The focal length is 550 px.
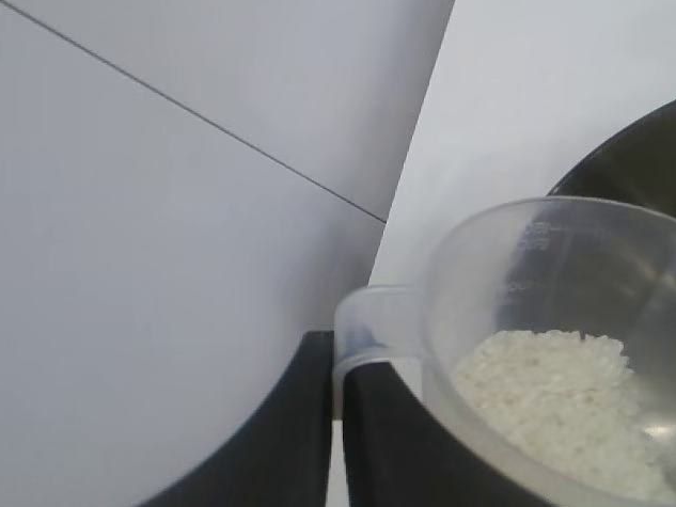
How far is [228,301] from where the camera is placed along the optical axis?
481 millimetres

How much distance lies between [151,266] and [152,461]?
150 millimetres

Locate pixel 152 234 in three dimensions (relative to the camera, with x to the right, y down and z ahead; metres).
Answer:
(-0.145, -0.015, 0.434)

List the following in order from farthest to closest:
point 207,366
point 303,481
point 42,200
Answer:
point 207,366, point 42,200, point 303,481

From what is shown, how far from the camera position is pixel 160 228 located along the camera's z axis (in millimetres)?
439

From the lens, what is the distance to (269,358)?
20.11 inches

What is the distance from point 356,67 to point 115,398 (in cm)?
40.0

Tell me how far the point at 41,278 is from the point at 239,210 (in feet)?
0.55

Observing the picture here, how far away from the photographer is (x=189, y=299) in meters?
0.46

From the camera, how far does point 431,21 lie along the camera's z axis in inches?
26.69

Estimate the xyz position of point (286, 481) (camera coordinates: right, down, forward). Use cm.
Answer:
(-0.6, 2.7, 6.7)

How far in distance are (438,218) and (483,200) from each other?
4.2 centimetres

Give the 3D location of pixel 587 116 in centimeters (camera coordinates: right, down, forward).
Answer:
(17.2, -9.4, 37.8)

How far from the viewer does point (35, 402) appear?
376 mm

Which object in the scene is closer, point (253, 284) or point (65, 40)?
point (65, 40)

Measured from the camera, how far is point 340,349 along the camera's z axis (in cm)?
10.8

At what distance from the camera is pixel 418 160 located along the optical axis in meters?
0.50

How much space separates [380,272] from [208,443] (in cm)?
20.3

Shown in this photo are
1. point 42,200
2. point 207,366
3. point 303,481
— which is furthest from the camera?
point 207,366

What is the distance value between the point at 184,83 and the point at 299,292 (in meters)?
0.21

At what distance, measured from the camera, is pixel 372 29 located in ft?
2.00
